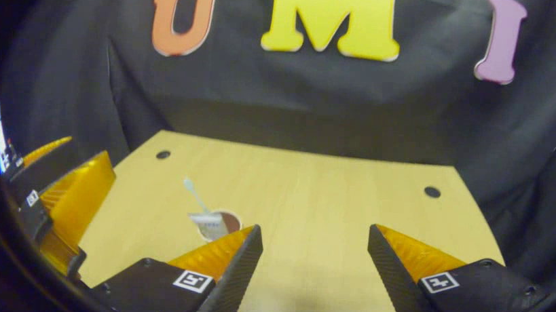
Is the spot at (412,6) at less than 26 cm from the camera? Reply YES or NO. NO
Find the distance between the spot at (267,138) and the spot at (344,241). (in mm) 404 mm
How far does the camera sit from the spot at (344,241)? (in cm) 39.9 cm
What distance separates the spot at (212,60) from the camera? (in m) 0.566 m
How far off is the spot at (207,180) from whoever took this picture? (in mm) 574 mm
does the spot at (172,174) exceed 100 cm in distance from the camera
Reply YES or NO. NO
